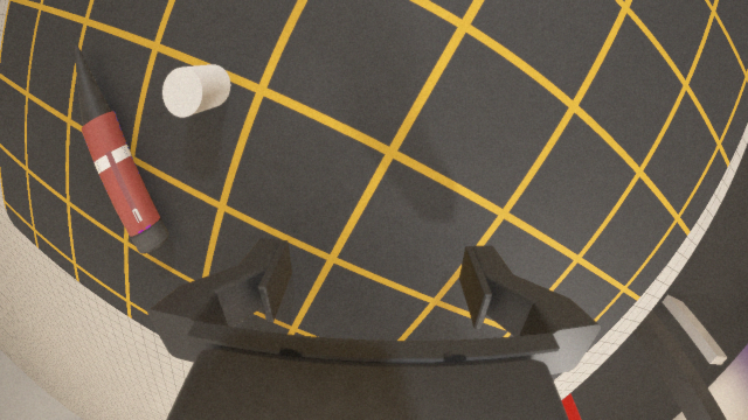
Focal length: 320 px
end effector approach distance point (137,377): 1.4 cm.
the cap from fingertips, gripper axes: Left by 5.2 cm, up by 6.1 cm, back by 0.6 cm.
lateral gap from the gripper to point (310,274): Left by 2.7 cm.
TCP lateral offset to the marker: Left by 10.0 cm.
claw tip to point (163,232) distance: 9.0 cm.
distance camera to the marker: 9.4 cm.
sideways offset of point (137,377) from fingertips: Left by 20.3 cm.
